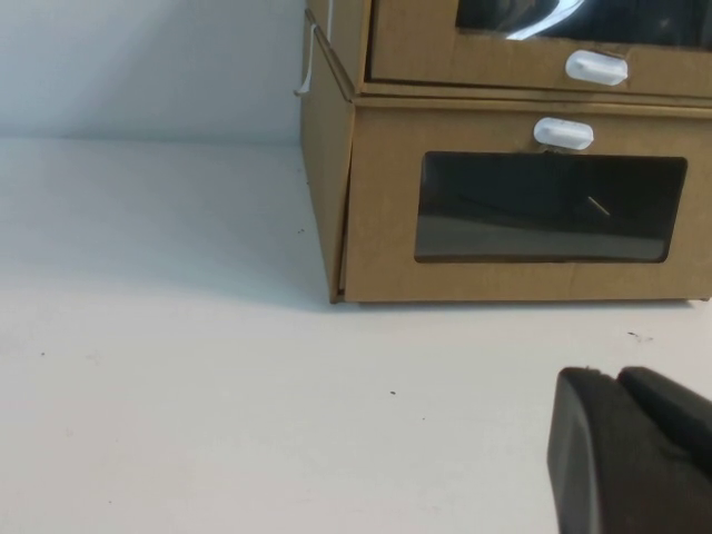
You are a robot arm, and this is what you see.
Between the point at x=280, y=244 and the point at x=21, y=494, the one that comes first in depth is the point at x=21, y=494.
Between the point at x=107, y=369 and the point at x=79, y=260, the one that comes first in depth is the point at x=107, y=369.
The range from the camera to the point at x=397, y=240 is 45 centimetres.
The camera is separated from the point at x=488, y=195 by 45 centimetres.
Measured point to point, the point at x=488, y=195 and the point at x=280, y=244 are 18 centimetres apart.
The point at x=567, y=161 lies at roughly 45 centimetres from the camera.
